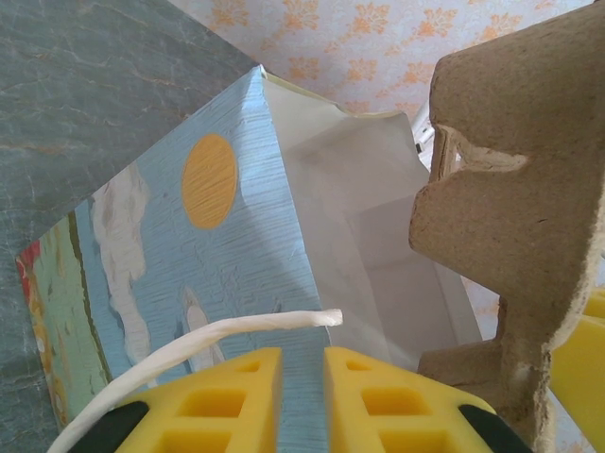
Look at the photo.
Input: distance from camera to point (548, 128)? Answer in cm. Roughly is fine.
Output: ~9 centimeters
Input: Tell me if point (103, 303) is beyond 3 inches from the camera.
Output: yes
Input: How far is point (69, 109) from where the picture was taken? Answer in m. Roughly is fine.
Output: ~0.33 meters
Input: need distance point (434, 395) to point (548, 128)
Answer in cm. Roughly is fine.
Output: ~7 centimeters
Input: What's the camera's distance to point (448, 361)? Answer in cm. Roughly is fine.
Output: ~14 centimeters
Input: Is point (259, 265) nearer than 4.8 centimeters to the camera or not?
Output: no
